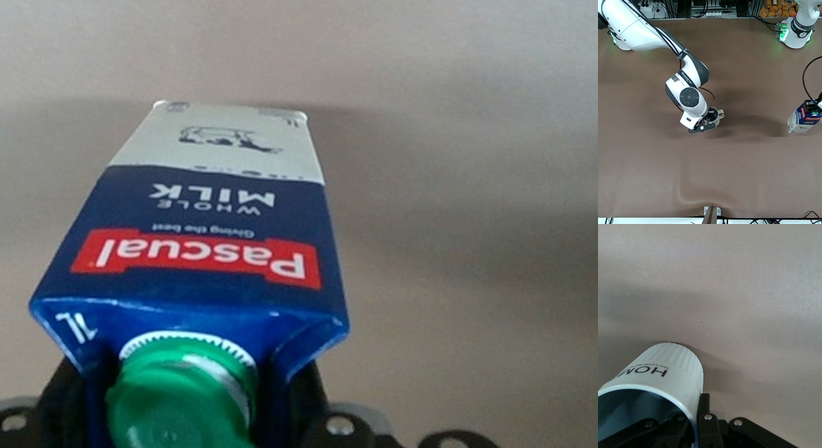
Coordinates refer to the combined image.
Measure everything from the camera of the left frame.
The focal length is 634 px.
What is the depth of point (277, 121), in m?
0.259
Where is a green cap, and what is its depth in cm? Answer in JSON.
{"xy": [181, 426], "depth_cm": 12.3}
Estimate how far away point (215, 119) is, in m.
0.249
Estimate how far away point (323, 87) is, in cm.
42.3
